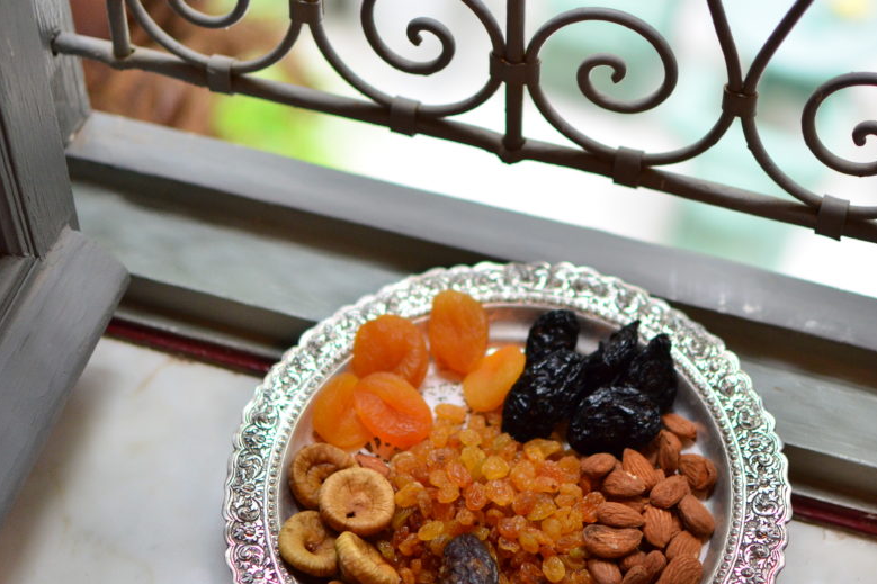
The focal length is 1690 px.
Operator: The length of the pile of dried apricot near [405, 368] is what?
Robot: ~8.7 cm
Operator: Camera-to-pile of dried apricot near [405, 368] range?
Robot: ~75.1 cm
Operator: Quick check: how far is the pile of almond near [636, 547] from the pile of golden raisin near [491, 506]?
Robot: ~6.2 cm
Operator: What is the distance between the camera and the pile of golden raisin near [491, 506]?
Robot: ~69.9 cm
